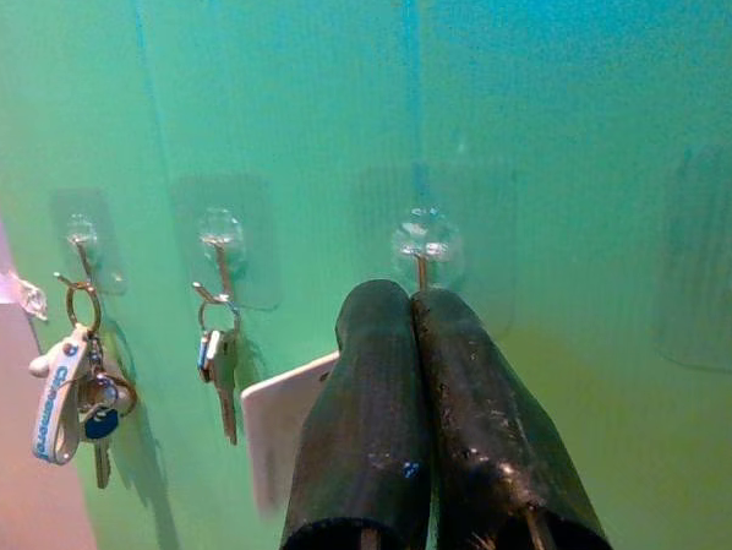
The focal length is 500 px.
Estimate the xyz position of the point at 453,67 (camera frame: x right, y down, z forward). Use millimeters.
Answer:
(23, -55, 129)

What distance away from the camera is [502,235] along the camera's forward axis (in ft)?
0.456

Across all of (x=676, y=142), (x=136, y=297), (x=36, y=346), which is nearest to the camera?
(x=676, y=142)

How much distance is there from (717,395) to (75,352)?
282mm

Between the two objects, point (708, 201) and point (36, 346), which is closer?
point (708, 201)

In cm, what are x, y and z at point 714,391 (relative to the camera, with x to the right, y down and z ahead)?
(8.8, 2.9, 12.2)

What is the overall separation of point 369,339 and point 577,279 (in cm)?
8.0

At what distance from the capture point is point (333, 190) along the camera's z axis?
0.166m

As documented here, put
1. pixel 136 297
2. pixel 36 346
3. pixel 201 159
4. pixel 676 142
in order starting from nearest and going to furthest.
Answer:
1. pixel 676 142
2. pixel 201 159
3. pixel 136 297
4. pixel 36 346

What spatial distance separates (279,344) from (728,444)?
15.3 cm

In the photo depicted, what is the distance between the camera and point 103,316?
0.901 feet

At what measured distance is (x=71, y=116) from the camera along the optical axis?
22.8 cm

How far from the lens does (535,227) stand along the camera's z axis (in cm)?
13.2

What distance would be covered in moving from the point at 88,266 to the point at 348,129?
0.186m

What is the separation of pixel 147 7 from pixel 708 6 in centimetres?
17.8

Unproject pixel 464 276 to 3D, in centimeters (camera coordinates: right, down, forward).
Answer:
(3.0, 0.0, 15.0)

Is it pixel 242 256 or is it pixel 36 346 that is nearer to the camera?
pixel 242 256

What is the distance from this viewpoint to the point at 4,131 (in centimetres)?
26.6

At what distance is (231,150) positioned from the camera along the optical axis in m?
0.185

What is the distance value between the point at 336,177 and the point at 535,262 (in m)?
0.070

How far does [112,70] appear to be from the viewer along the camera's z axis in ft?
0.665

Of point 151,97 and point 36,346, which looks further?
point 36,346

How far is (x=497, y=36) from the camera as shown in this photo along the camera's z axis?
0.119 meters
